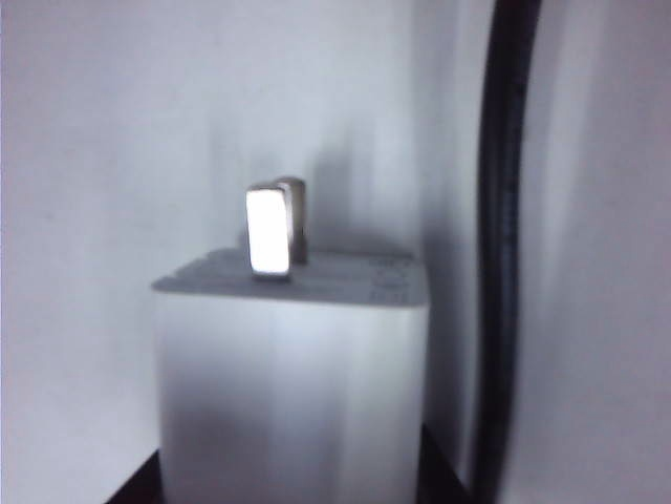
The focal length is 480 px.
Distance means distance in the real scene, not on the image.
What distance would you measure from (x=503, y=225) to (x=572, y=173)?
2.1 cm

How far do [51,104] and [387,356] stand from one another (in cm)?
9.5

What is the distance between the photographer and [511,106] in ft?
0.24

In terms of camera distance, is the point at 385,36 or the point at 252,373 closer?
the point at 252,373

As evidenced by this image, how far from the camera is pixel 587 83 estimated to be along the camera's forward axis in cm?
8.4

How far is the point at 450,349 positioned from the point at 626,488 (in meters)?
0.05

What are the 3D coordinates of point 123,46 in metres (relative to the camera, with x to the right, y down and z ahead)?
(-0.046, -0.043, 0.101)

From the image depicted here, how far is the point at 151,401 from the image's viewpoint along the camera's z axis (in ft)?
0.39

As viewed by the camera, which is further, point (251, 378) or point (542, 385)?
point (542, 385)

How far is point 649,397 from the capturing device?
0.09 m

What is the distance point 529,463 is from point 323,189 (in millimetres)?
73

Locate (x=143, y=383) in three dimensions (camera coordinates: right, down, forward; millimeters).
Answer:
(-49, 33, 119)

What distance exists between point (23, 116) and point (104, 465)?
9.1cm

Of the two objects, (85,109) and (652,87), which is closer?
(652,87)

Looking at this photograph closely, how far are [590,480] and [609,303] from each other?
1.52 inches

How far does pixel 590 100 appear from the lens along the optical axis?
0.278ft

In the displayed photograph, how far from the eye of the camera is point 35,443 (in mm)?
132

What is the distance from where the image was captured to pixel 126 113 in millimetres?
105

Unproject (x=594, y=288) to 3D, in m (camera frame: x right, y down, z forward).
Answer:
(0.048, 0.007, 0.091)

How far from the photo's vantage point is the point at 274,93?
9.7 centimetres

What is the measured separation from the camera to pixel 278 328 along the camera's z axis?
68 mm
